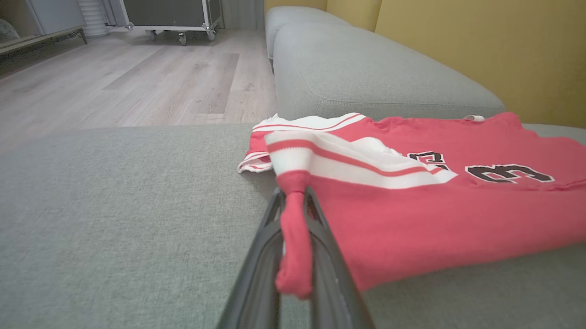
### Guess how far pixel (533,106) is from the lens. (Unit: mm)
approx. 547 mm

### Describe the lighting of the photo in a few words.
bright, soft indoor light

### Would you say pixel (313,253) is behind the sofa backrest located at (464,43), depth-wise, from the camera's view? Write 1 for yes and 0 for no.
0

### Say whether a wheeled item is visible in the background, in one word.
yes

### Work out how far pixel (155,115) is from the camera's viewpoint. (Unit: mm)
approx. 1046 mm

### Could you estimate how much farther pixel (251,110) is from the camera than pixel (109,155) (mm)?
approx. 929 mm

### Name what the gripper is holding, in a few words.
a red and white jersey

